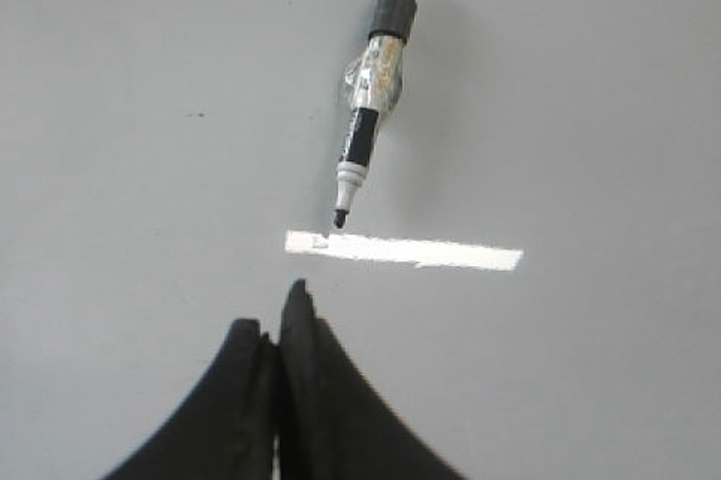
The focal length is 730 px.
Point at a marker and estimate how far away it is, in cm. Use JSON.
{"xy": [373, 78], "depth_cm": 35.7}
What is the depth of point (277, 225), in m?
0.368
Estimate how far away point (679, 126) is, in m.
0.390
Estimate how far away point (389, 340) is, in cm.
36.5
